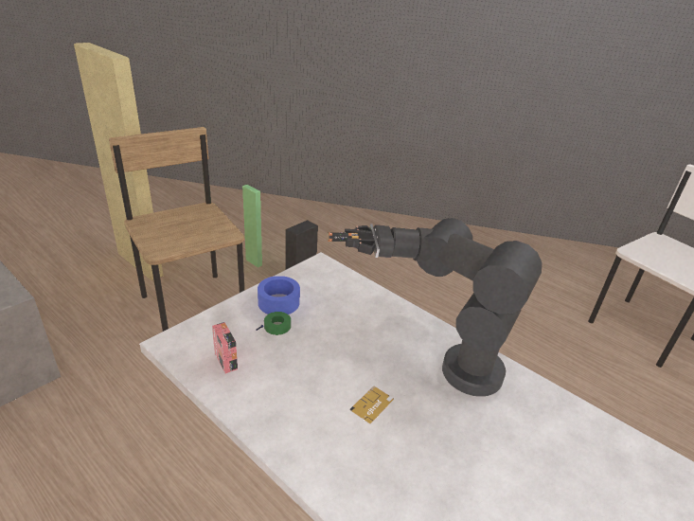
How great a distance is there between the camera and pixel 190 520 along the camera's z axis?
63.72 inches

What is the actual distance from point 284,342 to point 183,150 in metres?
1.480

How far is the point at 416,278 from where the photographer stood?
9.466 ft

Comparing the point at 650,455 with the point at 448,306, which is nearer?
the point at 650,455

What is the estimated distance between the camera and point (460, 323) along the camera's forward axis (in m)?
0.991

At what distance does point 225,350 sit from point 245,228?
6.006 ft

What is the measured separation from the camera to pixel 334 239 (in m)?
1.117

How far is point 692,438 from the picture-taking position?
6.656 feet

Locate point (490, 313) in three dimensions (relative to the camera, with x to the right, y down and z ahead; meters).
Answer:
(0.280, 0.102, 0.941)

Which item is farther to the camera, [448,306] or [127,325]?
[448,306]

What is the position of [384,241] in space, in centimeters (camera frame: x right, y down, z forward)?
(8.6, -4.4, 110.4)

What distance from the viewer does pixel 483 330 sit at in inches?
38.12

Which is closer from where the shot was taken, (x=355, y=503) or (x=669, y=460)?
(x=355, y=503)

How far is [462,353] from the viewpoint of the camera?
3.471 feet

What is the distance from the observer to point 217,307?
48.98 inches

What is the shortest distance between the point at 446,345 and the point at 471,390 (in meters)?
0.161

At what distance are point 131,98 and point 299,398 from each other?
1.766 meters
